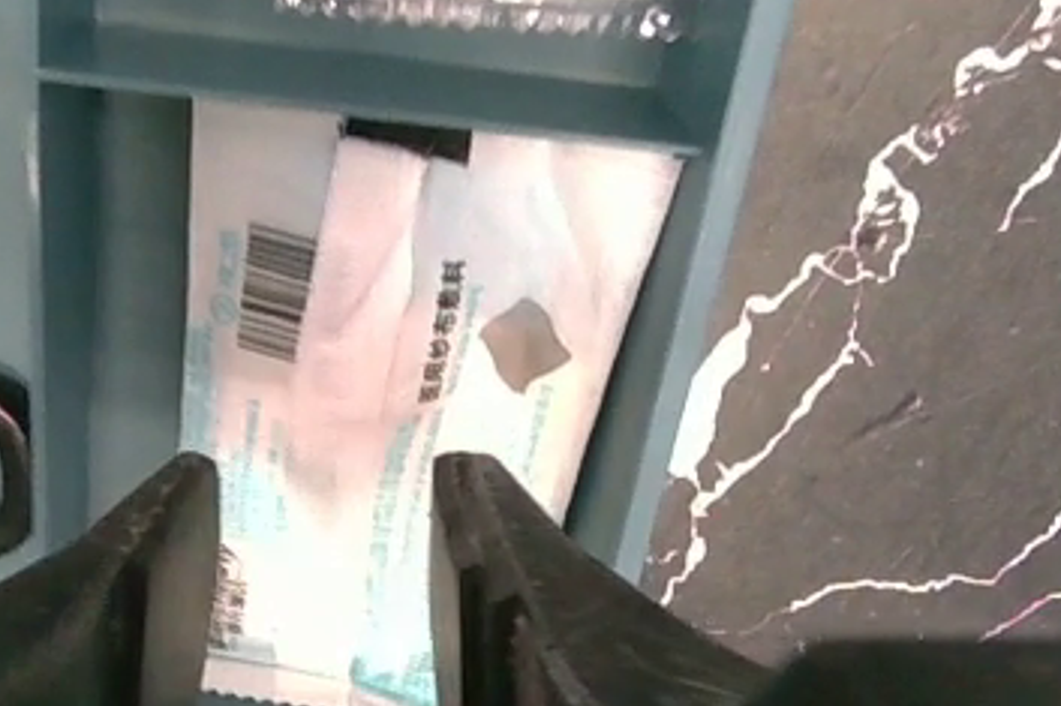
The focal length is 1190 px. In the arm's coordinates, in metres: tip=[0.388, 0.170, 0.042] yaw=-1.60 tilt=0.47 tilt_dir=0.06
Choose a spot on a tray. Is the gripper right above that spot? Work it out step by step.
Tray: pixel (734, 52)
Going straight down, the gripper lands at: (332, 393)
Gap right in the image: about 0.044 m
Gap up in the image: about 0.053 m
Image right, in the arm's axes = (cos(yaw), sin(yaw)) = (cos(-1.60), sin(-1.60)) = (-0.029, -1.000)
Image up, in the arm's axes = (-sin(yaw), cos(yaw)) = (1.000, -0.029)
Move = gap right * image right + gap up * image up = 0.044 * (-0.029, -1.000) + 0.053 * (1.000, -0.029) = (0.052, -0.046) m
New position = tip + move = (0.388, 0.170) + (0.052, -0.046) = (0.440, 0.124) m
Length of the move = sqrt(0.052^2 + (-0.046)^2) = 0.069 m
Lined up (within 0.02 m)? 0.069 >= 0.02, so no
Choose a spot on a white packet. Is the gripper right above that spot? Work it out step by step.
White packet: pixel (386, 356)
Going straight down, the gripper lands at: (332, 393)
Gap right in the image: about 0.008 m
Gap up in the image: about 0.007 m
Image right, in the arm's axes = (cos(yaw), sin(yaw)) = (cos(-1.60), sin(-1.60)) = (-0.029, -1.000)
Image up, in the arm's axes = (-sin(yaw), cos(yaw)) = (1.000, -0.029)
Move = gap right * image right + gap up * image up = 0.008 * (-0.029, -1.000) + 0.007 * (1.000, -0.029) = (0.007, -0.008) m
New position = tip + move = (0.388, 0.170) + (0.007, -0.008) = (0.395, 0.162) m
Length of the move = sqrt(0.007^2 + (-0.008)^2) = 0.011 m
Lined up (within 0.02 m)? 0.011 < 0.02, so yes
